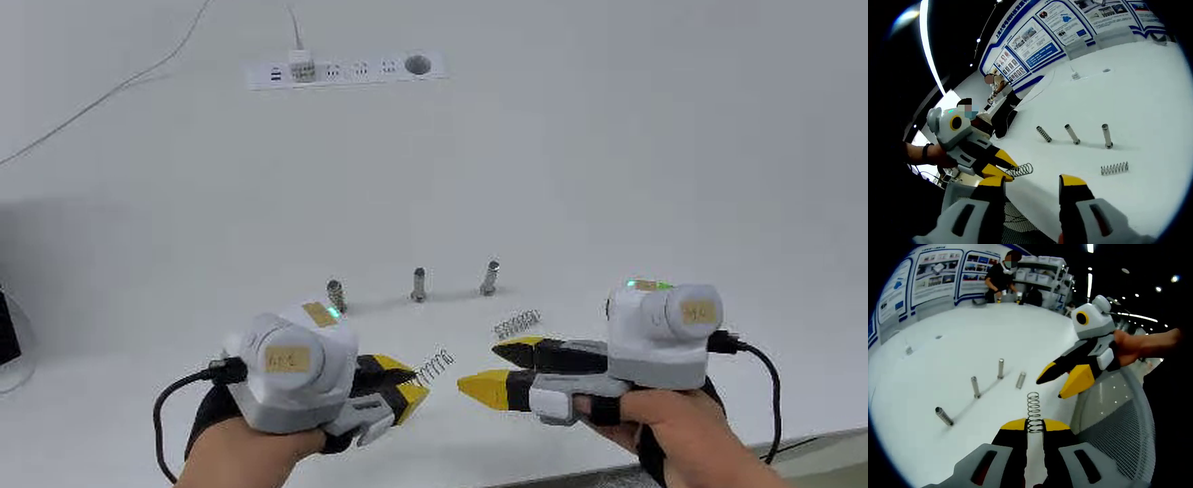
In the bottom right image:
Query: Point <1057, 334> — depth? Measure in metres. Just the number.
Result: 0.650
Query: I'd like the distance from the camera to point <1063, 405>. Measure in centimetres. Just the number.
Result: 25.3
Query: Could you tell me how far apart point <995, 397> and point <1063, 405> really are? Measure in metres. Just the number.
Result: 0.165
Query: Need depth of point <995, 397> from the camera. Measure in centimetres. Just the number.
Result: 22.6
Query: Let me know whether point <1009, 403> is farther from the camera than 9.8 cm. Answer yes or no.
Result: Yes
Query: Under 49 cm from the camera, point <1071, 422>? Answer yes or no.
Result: Yes
